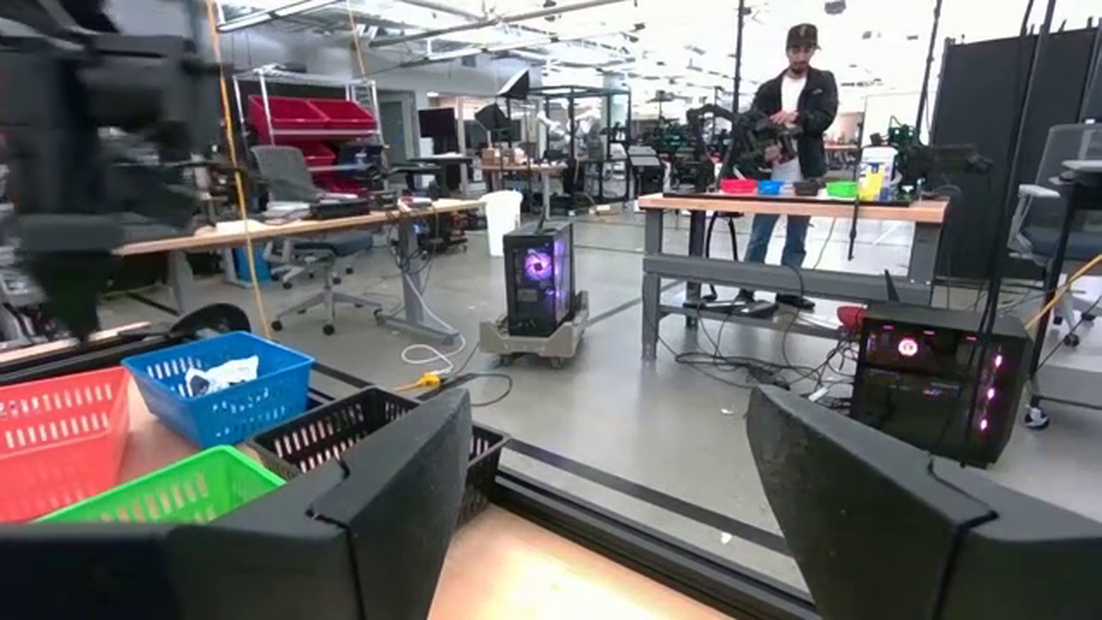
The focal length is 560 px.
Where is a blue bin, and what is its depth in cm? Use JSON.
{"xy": [219, 419], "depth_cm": 46.3}
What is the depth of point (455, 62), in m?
4.500
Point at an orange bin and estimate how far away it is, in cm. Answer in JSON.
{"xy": [66, 412], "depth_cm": 48.7}
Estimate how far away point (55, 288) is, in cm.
38.5
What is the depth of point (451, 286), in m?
3.620
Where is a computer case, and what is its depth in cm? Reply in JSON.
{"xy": [541, 241], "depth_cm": 242.2}
